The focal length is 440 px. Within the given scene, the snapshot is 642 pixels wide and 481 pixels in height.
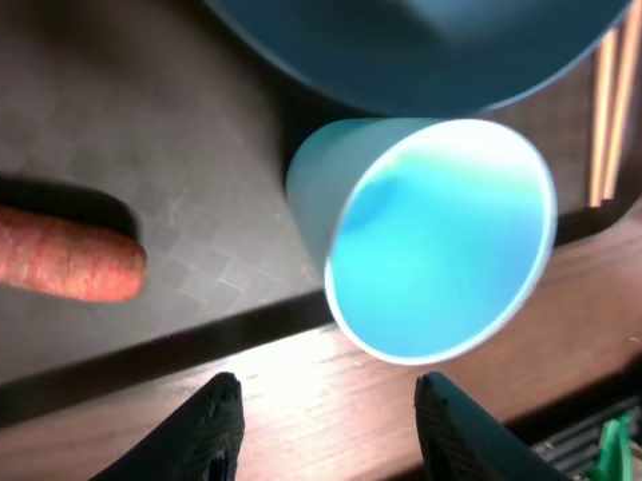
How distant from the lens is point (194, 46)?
0.160 meters

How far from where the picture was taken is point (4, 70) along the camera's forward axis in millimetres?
144

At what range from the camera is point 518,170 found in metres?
0.131

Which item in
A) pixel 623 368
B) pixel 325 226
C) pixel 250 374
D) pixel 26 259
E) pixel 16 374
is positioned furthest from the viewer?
pixel 623 368

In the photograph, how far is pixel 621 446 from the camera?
1.088 feet

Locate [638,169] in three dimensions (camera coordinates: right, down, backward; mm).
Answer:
(184, -41, -247)

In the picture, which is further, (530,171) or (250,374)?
(250,374)

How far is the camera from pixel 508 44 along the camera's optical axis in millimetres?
167

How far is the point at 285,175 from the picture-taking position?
0.190 m

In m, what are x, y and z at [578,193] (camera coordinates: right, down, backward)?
(0.151, -0.028, -0.251)

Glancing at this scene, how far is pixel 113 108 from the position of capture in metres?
0.159

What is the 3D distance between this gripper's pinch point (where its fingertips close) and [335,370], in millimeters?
155

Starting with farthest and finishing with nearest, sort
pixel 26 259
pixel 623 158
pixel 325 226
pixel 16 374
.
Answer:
pixel 623 158 > pixel 16 374 > pixel 26 259 > pixel 325 226

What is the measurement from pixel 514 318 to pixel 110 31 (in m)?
0.265

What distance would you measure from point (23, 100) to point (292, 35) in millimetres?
95

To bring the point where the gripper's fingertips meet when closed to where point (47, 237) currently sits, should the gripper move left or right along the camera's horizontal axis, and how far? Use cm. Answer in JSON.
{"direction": "left", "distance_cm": 9.2}

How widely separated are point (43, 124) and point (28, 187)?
0.024 metres

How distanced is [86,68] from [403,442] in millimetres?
274

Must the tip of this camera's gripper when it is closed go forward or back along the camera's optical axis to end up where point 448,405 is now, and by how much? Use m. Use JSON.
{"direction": "back", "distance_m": 0.021}

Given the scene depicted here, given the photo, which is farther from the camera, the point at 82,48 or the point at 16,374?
the point at 16,374

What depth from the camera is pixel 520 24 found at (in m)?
0.169

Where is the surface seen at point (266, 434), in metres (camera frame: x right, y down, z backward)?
(-0.031, 0.111, -0.246)

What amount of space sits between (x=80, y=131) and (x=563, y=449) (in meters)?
0.372

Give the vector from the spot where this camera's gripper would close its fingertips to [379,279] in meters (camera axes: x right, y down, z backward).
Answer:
(0.022, -0.019, -0.069)

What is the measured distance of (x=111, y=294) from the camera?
0.511ft

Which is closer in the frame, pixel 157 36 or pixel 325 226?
pixel 325 226

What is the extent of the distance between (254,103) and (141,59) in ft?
0.143
